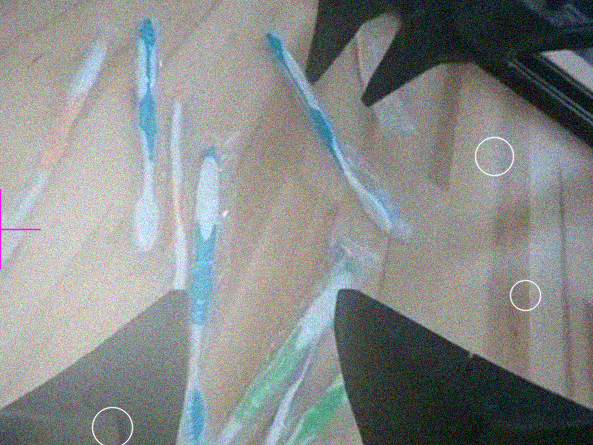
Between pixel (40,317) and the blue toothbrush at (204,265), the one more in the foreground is pixel (40,317).
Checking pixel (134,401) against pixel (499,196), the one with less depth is pixel (134,401).
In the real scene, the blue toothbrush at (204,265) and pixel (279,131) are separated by 13.3cm, point to point.
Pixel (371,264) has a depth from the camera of 35.2cm.
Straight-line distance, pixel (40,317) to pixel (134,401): 19.4cm.
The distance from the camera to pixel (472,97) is 53.4cm.
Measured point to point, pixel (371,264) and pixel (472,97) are 27.0cm apart.
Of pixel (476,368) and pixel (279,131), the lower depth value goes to pixel (476,368).
